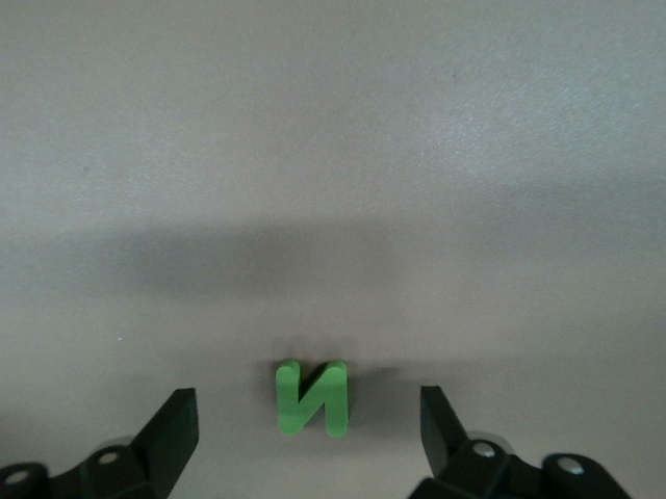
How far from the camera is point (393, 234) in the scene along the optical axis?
0.165 meters

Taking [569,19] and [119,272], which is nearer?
[569,19]

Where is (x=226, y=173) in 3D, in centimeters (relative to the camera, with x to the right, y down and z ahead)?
(-4.5, -3.2, 16.7)

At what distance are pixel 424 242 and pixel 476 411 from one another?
7.7 centimetres

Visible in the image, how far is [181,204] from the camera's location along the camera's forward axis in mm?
171

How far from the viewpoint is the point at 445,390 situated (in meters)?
0.173

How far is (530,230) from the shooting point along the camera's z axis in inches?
6.33

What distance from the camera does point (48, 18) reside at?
164 mm

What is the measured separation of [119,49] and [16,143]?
0.062 meters

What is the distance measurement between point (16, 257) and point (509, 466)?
0.692 ft

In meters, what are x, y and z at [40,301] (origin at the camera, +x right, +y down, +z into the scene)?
(-0.135, 0.023, 0.183)

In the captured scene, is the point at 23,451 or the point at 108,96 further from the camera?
the point at 23,451

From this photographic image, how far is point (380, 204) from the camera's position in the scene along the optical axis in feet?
0.538

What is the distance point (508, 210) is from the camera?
0.160 m

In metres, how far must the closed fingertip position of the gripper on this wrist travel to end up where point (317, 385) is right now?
0.007

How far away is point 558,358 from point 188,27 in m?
0.203

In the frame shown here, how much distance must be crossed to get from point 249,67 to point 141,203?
73mm

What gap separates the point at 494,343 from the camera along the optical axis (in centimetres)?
16.8

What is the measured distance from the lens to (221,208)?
169 millimetres

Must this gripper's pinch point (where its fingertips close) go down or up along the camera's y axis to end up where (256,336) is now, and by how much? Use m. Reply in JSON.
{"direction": "up", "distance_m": 0.022}

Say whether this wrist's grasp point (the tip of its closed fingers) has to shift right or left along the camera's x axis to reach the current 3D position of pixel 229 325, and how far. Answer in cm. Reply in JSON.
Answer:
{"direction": "left", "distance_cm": 3.6}

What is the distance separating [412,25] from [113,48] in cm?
12.1

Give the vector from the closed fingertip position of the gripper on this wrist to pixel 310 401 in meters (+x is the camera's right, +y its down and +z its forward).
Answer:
(0.000, 0.004, 0.007)

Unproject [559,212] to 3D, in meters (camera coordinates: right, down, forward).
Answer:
(0.089, -0.015, 0.159)
